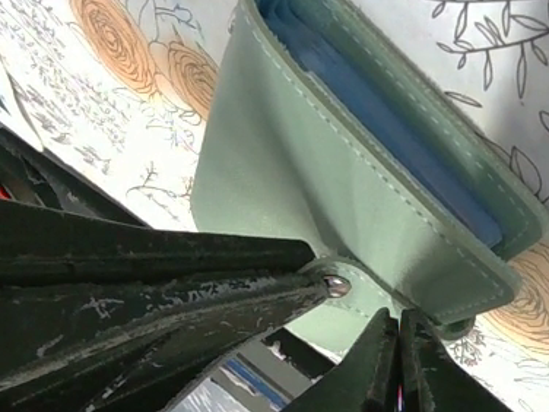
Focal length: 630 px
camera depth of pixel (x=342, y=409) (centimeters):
8.5
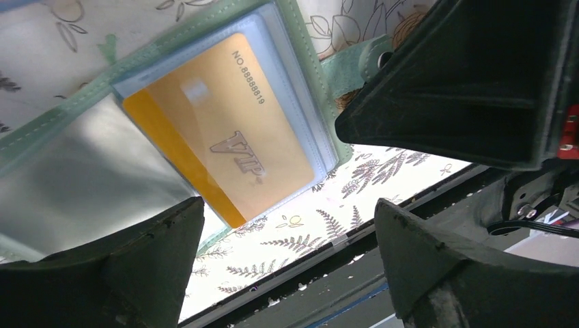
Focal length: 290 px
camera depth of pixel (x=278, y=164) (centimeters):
15.3
